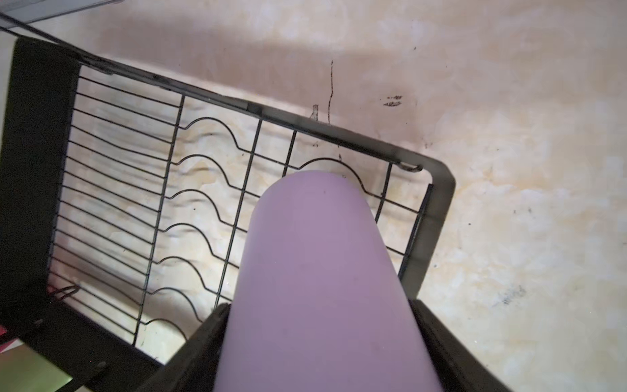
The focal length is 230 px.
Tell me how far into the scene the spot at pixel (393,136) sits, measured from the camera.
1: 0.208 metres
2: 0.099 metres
1
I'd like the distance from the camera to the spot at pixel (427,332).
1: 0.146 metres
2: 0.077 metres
2
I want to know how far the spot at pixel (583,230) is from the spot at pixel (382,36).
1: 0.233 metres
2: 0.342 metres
1
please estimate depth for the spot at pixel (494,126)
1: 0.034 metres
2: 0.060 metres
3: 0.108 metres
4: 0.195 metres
4
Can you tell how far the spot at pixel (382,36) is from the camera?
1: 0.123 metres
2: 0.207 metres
2
